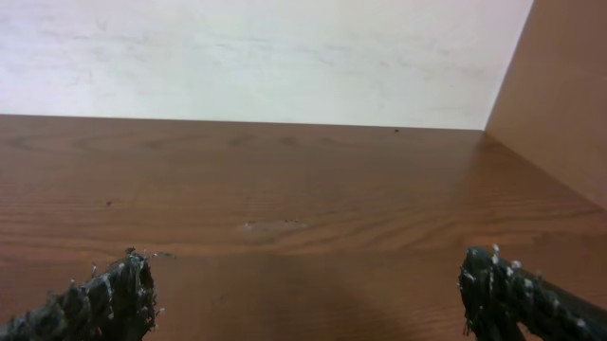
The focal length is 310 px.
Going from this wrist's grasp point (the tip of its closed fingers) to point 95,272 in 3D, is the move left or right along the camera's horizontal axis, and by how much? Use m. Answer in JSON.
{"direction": "left", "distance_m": 0.191}

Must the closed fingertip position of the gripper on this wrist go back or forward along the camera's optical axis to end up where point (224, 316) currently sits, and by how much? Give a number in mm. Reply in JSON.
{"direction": "forward", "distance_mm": 162}

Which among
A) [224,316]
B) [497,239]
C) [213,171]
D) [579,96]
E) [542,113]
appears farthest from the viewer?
[542,113]

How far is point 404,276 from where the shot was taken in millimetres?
312

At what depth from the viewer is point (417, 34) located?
22.65 inches

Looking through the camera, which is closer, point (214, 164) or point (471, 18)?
point (214, 164)

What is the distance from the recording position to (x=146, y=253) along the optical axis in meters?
0.308

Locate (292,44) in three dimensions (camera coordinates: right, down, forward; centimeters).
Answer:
(-1.5, -22.5, 55.1)

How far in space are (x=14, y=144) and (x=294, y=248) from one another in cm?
46.6

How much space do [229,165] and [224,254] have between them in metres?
0.180

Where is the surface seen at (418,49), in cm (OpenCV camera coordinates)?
(22.7, -23.0, 58.9)

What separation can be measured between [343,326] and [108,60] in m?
0.551

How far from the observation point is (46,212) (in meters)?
0.346

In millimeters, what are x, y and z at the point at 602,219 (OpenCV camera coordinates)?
(426, 71, 431)

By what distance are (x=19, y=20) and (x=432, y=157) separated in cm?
71.1

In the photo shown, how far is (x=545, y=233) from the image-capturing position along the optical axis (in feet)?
1.281

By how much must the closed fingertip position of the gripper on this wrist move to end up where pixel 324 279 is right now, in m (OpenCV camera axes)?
(0.024, 0.073, 0.205)

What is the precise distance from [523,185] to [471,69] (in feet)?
0.865

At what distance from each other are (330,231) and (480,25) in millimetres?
517

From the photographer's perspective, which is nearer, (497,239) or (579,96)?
(497,239)

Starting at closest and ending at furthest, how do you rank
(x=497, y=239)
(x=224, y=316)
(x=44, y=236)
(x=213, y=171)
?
(x=224, y=316) < (x=44, y=236) < (x=497, y=239) < (x=213, y=171)

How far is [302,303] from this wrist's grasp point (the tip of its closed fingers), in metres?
0.200

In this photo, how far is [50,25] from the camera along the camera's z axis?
48.4 centimetres

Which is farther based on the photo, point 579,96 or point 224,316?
point 579,96

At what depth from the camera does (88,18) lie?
48.7cm

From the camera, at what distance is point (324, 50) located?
56.5 centimetres

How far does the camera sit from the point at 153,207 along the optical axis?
368 millimetres
